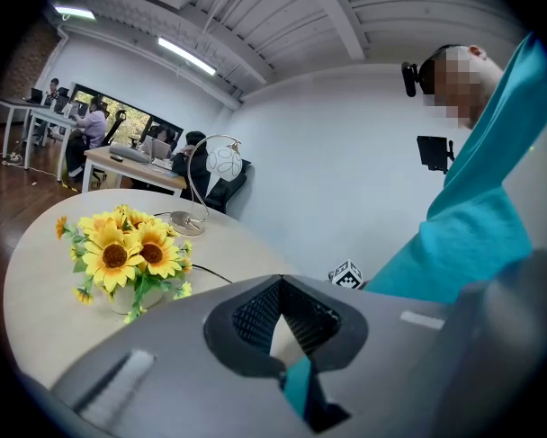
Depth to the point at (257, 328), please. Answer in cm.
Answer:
7.3
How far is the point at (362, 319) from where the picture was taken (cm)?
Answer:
4.7
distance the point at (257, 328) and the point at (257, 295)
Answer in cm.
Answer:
2.4
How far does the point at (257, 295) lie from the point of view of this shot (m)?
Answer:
0.075
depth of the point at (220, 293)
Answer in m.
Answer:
0.076
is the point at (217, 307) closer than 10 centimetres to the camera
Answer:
Yes.
